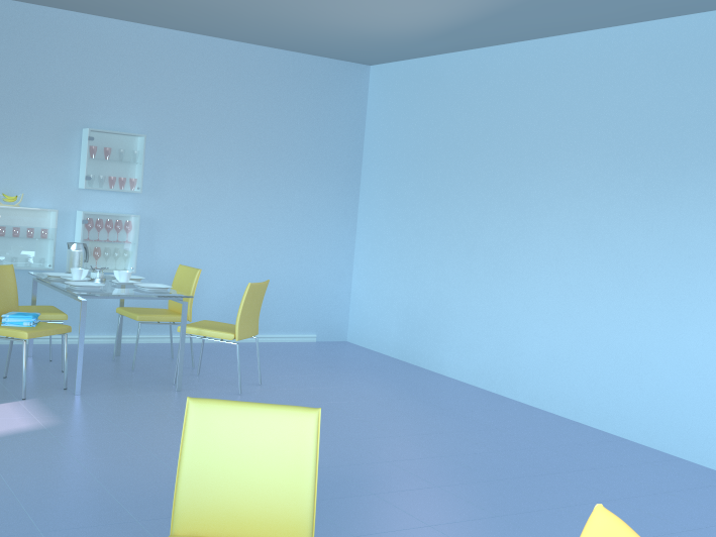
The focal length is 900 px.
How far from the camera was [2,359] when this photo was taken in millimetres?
5928

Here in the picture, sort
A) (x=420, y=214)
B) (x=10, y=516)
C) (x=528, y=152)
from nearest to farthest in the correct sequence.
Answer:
(x=10, y=516) < (x=528, y=152) < (x=420, y=214)

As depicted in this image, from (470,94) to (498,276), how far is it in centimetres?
144

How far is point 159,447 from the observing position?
4251 millimetres

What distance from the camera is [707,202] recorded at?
5.00 metres

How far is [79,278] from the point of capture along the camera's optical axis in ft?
18.7

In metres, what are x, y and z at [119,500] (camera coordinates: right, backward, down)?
(-0.93, -3.49, 0.91)

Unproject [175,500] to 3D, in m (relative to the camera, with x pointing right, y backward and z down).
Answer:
(-0.45, -2.22, 0.58)

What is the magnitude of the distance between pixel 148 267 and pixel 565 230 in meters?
3.24

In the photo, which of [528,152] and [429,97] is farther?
[429,97]

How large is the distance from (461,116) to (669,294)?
2.36 m

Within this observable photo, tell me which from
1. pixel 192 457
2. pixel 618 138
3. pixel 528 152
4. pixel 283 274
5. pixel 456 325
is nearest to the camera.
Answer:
pixel 192 457

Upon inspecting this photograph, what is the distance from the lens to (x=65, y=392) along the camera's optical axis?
518cm

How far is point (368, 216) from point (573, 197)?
250 cm

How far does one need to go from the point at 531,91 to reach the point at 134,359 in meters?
3.29

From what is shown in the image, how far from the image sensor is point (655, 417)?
204 inches

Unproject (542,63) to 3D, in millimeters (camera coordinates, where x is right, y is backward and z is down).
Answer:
(1274, -6222, -1421)

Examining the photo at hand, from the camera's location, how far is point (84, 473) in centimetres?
375

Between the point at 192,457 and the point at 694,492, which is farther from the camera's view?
the point at 694,492

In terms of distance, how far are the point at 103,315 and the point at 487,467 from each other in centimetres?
362

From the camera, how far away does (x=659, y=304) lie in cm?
519

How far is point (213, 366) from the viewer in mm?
6375

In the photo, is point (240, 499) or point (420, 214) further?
point (420, 214)
